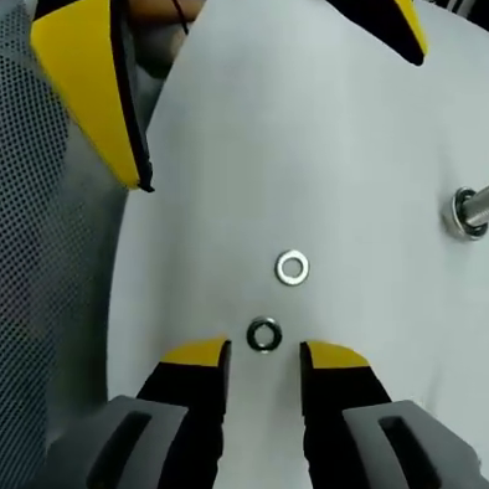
Tapping the large bolt near [472, 209] on its left edge sends it which way, toward the centre or away from the centre of the image? Answer: away from the centre
If things can only be pushed leftward in the camera's view, which of the small washer near [292, 256] or the large bolt near [472, 209] should be pushed to widen the gap between them? Answer: the small washer
